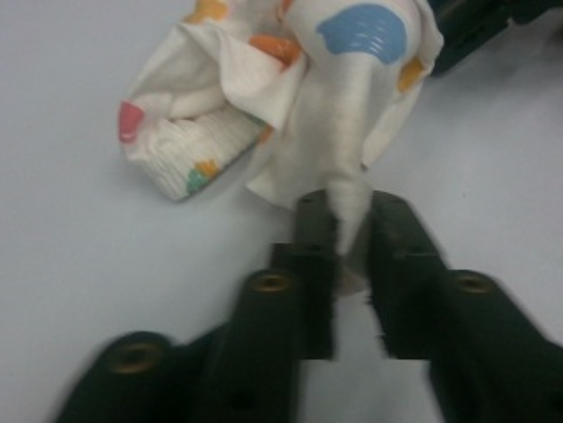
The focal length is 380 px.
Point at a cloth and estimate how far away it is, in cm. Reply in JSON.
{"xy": [289, 76], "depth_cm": 11.7}
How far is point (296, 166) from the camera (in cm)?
11.1
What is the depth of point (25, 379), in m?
0.12
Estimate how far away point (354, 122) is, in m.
0.09
